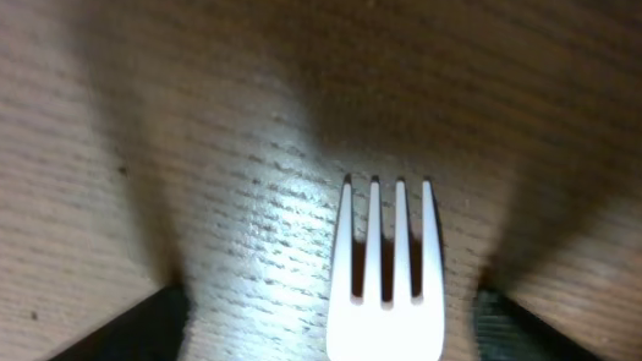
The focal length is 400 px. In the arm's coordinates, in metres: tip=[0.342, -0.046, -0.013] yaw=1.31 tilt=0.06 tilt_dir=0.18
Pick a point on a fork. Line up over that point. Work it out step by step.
Fork: pixel (385, 335)
Spot straight below the gripper: (320, 306)
Offset right in the image ≈ 0.014 m
Offset up in the image ≈ 0.003 m
Image right, in the arm's axes = (cos(yaw), sin(yaw)) = (cos(1.31), sin(1.31)) = (0.258, 0.966)
Image up, in the arm's axes = (-sin(yaw), cos(yaw)) = (-0.966, 0.258)
Move = offset right * image right + offset up * image up = 0.014 * (0.258, 0.966) + 0.003 * (-0.966, 0.258) = (0.001, 0.014) m
Goal = tip + move = (0.342, -0.046) + (0.001, 0.014) = (0.343, -0.032) m
Distance to move = sqrt(0.001^2 + 0.014^2) = 0.014 m
Lined up to begin with (within 0.02 m)? 0.014 < 0.02, so yes
